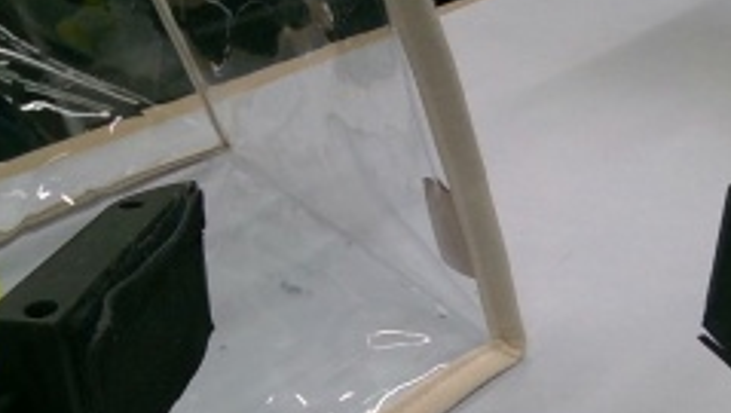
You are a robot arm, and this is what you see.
farther from lens, the spot at pixel (282, 71) or the spot at pixel (692, 344)	the spot at pixel (282, 71)
farther item, the spot at pixel (273, 328) vs the spot at pixel (160, 380)	the spot at pixel (273, 328)
straight-line distance the spot at pixel (692, 344) to the spot at pixel (273, 328)	5.6 inches
range to the spot at pixel (708, 19)	17.1 inches
the spot at pixel (429, 7) observed depth	6.3 inches
